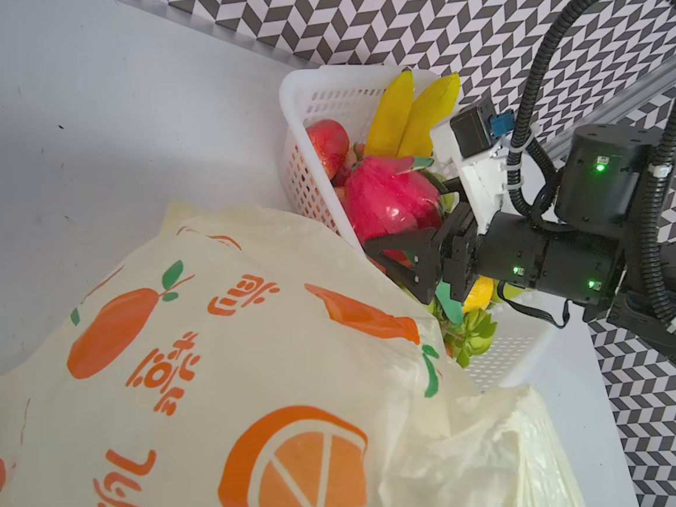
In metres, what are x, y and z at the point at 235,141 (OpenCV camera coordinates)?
(-0.110, -0.111, 0.462)

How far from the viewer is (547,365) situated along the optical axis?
620 millimetres

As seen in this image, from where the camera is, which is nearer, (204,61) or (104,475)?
(104,475)

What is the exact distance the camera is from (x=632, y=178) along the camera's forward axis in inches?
10.38

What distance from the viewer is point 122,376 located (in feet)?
0.531

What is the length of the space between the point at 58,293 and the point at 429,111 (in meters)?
0.397

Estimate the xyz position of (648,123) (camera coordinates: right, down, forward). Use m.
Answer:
(0.576, -0.224, 0.727)

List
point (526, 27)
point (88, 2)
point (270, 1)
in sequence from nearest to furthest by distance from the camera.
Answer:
point (88, 2) → point (270, 1) → point (526, 27)

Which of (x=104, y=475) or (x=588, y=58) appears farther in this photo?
(x=588, y=58)

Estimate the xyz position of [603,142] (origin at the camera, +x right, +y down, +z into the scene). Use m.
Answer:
(0.182, -0.070, 0.268)

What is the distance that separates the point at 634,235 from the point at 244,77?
432 mm

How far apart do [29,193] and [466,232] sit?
13.93 inches

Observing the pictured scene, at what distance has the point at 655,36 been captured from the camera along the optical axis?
2.073 feet

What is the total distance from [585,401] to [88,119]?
78.9 cm

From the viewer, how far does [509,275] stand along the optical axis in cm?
32.9

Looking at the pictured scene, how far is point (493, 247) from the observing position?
33.0cm

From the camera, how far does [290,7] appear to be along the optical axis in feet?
1.687

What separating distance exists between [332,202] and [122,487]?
0.850 feet

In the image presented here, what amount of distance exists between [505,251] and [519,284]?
0.032 metres

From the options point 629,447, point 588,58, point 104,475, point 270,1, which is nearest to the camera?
point 104,475

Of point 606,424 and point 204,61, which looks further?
point 606,424

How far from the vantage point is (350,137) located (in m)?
0.473

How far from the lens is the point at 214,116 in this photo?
0.459m
